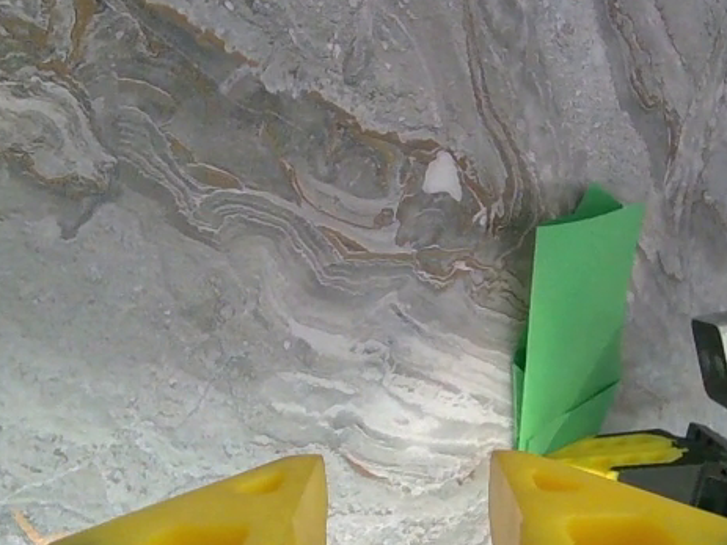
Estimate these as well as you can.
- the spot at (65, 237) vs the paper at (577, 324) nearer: The spot at (65, 237)
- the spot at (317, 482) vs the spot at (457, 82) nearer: The spot at (317, 482)
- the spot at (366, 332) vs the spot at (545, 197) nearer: The spot at (366, 332)
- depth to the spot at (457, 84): 237 mm
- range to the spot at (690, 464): 257 mm
